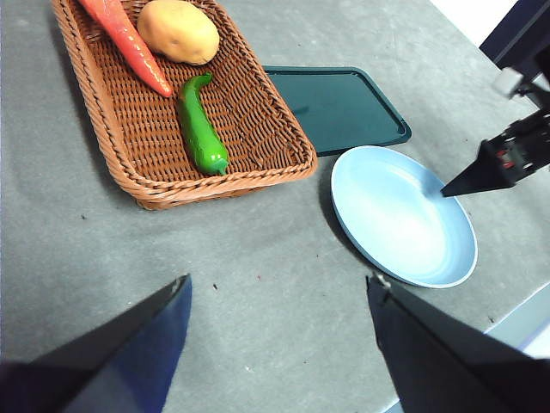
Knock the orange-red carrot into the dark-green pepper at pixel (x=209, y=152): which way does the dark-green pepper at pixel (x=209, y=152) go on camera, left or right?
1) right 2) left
1)
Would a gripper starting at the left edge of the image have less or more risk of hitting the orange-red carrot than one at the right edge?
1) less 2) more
2)
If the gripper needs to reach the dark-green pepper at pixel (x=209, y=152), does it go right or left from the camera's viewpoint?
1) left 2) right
1)
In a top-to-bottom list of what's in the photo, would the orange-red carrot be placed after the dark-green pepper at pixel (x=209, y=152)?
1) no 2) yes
1)
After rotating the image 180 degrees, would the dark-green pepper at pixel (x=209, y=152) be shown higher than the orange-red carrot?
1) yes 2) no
1)
